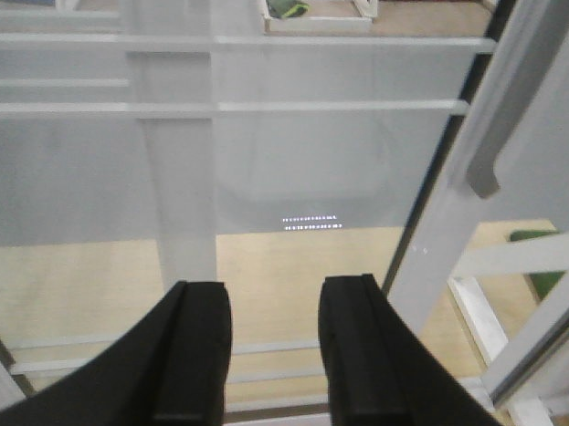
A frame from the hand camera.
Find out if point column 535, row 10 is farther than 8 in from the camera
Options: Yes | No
Yes
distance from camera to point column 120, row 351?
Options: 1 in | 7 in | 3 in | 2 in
3 in
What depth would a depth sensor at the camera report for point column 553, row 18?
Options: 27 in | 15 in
15 in
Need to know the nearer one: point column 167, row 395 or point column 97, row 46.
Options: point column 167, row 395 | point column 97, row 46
point column 167, row 395
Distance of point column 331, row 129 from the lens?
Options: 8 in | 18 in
18 in
